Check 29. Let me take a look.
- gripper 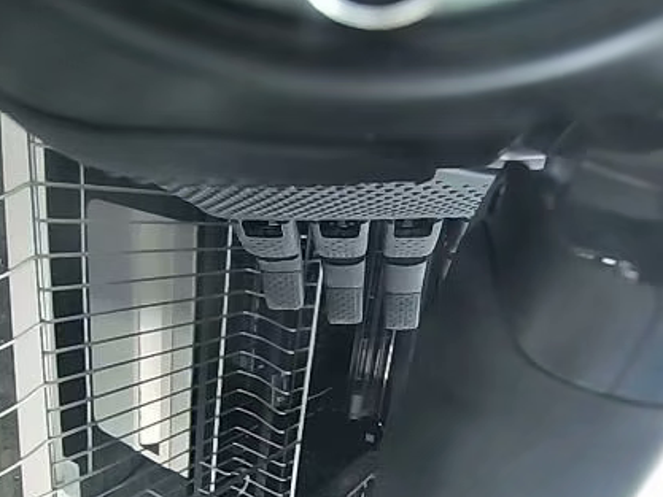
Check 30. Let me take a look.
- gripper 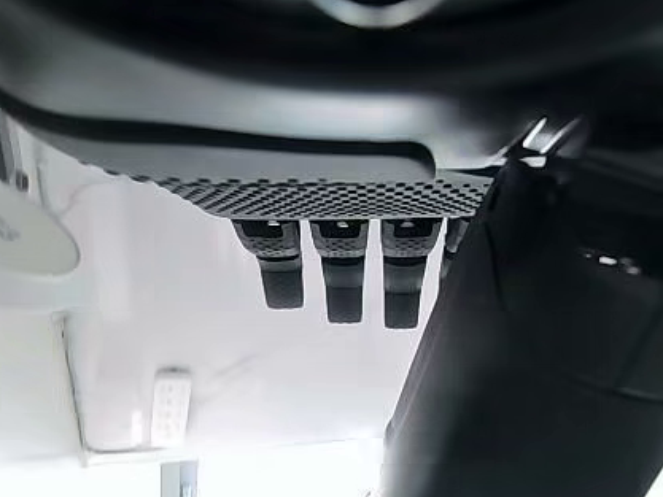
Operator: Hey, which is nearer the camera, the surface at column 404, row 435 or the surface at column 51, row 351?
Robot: surface at column 404, row 435
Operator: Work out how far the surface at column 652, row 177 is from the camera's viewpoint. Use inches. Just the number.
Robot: 2.0
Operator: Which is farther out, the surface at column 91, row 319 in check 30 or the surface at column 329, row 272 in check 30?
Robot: surface at column 91, row 319 in check 30
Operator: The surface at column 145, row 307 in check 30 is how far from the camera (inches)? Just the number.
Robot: 35.3
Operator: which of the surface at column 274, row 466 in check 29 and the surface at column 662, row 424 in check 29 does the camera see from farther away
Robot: surface at column 274, row 466 in check 29
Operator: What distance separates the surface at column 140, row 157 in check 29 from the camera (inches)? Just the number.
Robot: 2.6
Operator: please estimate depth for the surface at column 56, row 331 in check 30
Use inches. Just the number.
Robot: 33.4
